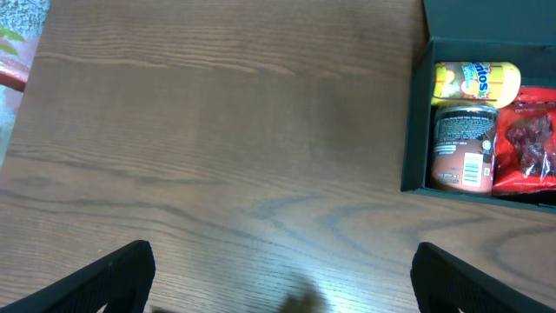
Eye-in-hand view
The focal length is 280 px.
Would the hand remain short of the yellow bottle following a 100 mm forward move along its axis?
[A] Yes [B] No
[A]
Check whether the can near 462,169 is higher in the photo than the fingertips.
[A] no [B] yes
[B]
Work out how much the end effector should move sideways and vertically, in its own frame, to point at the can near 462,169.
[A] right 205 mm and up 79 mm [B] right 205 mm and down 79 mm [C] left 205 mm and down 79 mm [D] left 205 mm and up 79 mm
[B]
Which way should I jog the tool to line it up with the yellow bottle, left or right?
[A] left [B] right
[B]
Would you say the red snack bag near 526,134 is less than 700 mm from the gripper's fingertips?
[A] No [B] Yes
[B]
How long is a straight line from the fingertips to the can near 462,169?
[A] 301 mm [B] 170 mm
[A]
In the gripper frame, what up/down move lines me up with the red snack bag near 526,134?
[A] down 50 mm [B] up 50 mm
[A]
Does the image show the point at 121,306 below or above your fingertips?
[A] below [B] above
[A]
